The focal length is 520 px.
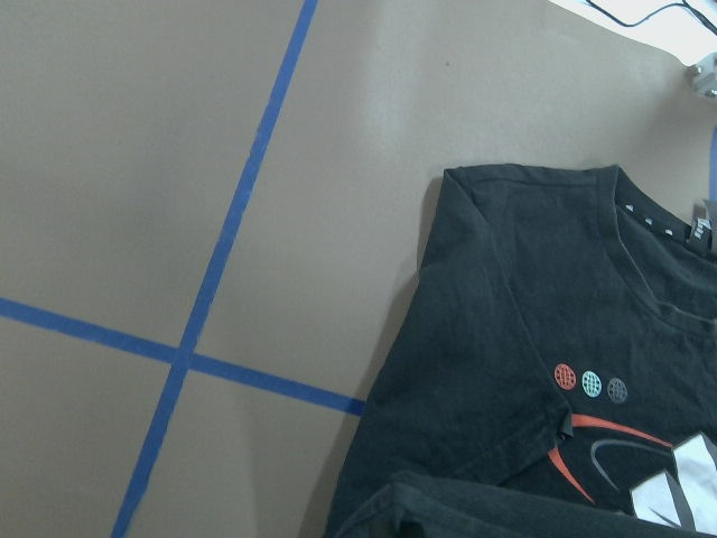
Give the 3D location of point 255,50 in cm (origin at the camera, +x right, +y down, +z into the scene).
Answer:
(-7.6, -16.4, 38.5)

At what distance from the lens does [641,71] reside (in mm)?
496

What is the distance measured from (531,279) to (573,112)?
16.8cm

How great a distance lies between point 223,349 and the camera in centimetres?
32.4

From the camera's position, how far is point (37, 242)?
1.017 ft

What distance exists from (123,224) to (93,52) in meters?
0.12

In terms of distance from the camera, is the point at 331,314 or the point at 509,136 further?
the point at 509,136

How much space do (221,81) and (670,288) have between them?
393 mm

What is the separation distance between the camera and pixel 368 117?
39.8cm

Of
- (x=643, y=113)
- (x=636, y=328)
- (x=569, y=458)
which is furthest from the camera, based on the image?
(x=643, y=113)

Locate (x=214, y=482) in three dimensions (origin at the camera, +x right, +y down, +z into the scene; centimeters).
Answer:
(-8.4, 12.2, 30.2)

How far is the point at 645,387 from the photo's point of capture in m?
0.40

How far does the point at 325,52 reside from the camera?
1.319ft

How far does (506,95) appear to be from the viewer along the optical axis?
44.3 cm

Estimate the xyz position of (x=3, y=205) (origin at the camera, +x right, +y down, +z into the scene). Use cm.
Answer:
(-21.2, -4.0, 31.0)

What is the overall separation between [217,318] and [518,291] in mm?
218

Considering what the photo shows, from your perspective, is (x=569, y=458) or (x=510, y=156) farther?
(x=510, y=156)

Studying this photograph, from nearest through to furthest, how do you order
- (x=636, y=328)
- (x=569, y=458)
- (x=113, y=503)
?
(x=113, y=503) < (x=569, y=458) < (x=636, y=328)

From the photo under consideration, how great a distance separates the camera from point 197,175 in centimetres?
34.8

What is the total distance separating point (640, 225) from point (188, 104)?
37.3 cm

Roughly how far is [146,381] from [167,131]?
0.540 feet

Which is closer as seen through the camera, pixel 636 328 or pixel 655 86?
pixel 636 328

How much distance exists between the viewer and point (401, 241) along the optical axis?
1.248 feet
